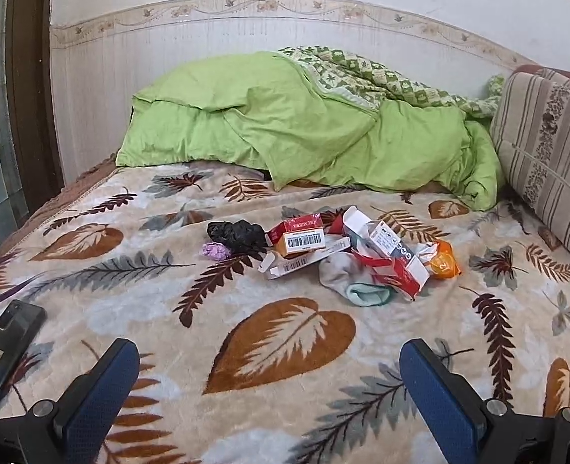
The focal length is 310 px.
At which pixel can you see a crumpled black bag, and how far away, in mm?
[236, 235], 423 mm

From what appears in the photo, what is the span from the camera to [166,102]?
2.488 ft

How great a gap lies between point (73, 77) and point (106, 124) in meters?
0.262

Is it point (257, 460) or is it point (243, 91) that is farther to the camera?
point (243, 91)

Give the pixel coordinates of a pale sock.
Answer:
[350,287]

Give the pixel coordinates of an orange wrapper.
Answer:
(445, 260)

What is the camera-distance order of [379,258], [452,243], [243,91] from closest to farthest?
[379,258] < [452,243] < [243,91]

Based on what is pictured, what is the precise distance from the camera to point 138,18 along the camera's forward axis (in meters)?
0.819

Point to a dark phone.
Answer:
[2,353]

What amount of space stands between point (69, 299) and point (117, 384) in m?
0.311

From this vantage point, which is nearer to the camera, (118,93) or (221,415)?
(221,415)

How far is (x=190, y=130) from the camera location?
0.715 meters

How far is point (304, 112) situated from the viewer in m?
0.707

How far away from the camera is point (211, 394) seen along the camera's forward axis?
237 millimetres

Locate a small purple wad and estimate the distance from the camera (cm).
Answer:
(213,250), 42.0 cm

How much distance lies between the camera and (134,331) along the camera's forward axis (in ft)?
0.940

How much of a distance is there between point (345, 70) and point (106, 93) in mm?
864

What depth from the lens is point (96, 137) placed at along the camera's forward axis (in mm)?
1017

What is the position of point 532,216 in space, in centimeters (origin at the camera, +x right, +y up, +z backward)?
(75.3, 6.0, -71.0)

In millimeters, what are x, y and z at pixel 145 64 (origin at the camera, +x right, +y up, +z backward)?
(-492, 613, -911)

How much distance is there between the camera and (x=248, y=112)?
0.704 metres

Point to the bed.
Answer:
(522, 384)

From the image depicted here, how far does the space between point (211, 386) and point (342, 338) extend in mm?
146
